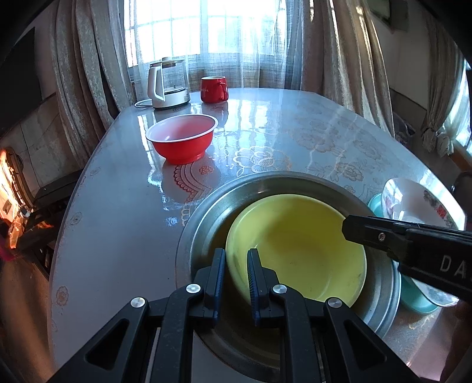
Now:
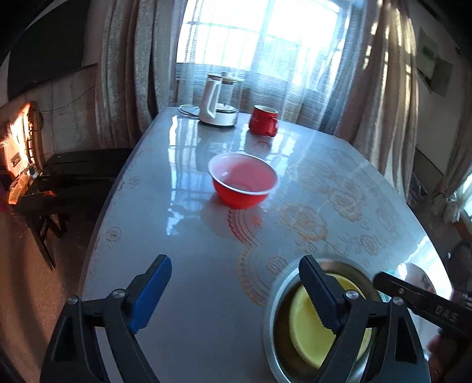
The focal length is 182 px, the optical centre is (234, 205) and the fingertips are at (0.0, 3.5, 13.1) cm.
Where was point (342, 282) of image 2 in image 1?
[308, 202]
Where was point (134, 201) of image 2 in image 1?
[94, 188]
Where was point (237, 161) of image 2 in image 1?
[179, 122]
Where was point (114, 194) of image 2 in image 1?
[78, 188]
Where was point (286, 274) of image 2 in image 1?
[212, 195]
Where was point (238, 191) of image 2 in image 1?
[174, 141]
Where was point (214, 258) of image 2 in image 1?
[160, 213]
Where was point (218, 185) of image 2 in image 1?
[155, 145]
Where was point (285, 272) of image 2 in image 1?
[211, 193]
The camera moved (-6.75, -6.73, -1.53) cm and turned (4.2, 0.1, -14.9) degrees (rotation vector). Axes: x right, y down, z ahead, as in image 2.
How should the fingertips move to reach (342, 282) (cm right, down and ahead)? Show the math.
Match in image 1: (308, 202)
Lens distortion: too large to triangulate
Estimated depth: about 17.7 cm
Right of the camera: about 13.2 cm
Down from the camera: about 9.4 cm
From the fingertips = (right, down, depth) - fingertips = (13.2, 9.4, 17.7) - (0.0, 3.5, 13.1) = (13.2, 5.9, 4.6) cm
Between the fingers? no
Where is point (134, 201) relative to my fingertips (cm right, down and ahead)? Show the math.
Match in image 1: (94, 188)
Lens distortion: too large to triangulate
Estimated depth: about 25.9 cm
Right of the camera: about -15.9 cm
Down from the camera: about -0.5 cm
From the fingertips = (right, down, depth) - fingertips = (-15.9, -0.5, 25.9) - (0.0, 3.5, 13.1) = (-15.9, -4.0, 12.8) cm
Between the fingers? no
